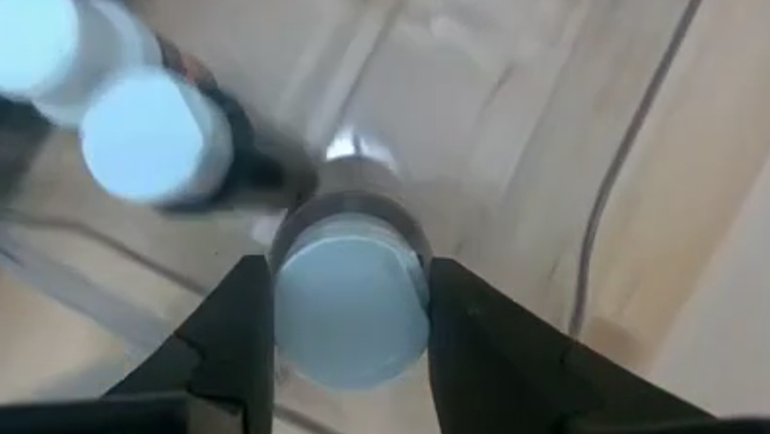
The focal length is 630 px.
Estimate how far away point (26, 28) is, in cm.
13.0
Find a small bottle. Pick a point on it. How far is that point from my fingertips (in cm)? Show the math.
Where the fingertips would meet: at (374, 286), depth ≈ 11.0 cm
Small bottle: at (349, 296), depth ≈ 9.5 cm
Ahead = object depth − fingertip depth = 9.5 − 11.0 = -1.5 cm
Right of the fingertips ≈ -0.5 cm
Down from the fingertips ≈ -0.1 cm
Total distance = √(ahead² + right² + down²) = √((-1.5)² + (-0.5)² + (-0.1)²) = 1.6 cm
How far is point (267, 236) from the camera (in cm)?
22.6
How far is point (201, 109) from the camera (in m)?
0.125
